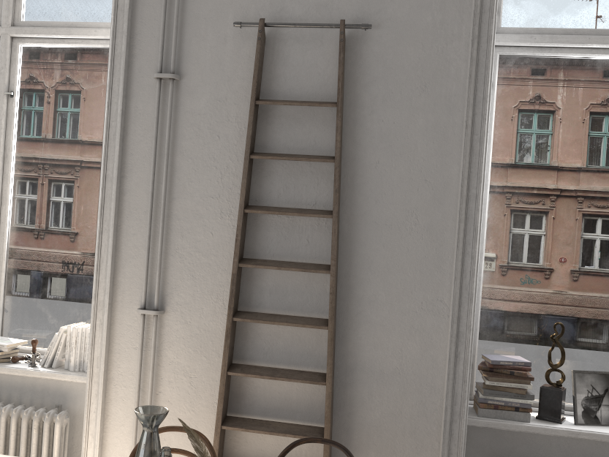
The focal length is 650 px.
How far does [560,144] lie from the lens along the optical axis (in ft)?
11.3

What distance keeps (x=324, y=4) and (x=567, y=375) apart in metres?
2.26

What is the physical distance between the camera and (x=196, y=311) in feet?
10.4

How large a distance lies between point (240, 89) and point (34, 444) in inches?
84.4

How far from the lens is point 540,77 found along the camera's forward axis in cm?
346

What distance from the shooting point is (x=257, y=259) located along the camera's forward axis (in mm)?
3097

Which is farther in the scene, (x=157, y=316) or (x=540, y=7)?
(x=540, y=7)

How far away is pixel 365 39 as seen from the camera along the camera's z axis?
307 cm

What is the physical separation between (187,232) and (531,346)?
6.20ft

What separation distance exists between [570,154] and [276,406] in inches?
78.3

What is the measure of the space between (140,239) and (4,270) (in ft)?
3.91

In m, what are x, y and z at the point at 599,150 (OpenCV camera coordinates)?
(1.52, -0.40, 3.41)

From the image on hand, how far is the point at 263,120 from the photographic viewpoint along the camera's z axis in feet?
10.3

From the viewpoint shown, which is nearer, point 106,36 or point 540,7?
point 540,7

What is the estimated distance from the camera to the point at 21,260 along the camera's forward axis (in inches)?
151

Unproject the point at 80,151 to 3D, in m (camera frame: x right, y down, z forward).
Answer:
(-1.33, -0.45, 3.80)

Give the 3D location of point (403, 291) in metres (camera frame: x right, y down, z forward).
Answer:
(0.46, 0.29, 3.03)

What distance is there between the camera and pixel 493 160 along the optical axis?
137 inches

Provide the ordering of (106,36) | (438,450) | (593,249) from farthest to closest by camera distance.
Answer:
(106,36) → (593,249) → (438,450)

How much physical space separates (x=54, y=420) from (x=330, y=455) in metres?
1.50

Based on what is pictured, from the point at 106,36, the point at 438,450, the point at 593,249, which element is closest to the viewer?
the point at 438,450

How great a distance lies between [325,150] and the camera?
3.09m
